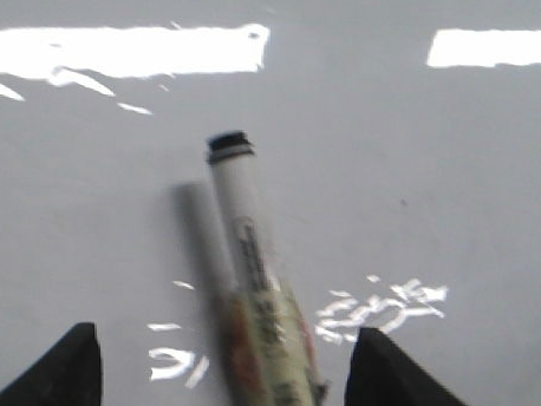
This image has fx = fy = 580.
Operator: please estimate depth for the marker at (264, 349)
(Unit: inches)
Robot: 6.9 inches
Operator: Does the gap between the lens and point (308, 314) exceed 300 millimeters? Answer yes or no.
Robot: no
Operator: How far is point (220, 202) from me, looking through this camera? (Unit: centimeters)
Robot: 18.2 centimeters
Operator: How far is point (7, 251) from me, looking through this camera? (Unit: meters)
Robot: 0.162 meters
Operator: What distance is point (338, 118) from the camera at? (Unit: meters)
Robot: 0.231 meters
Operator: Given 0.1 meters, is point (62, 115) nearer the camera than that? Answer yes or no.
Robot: no
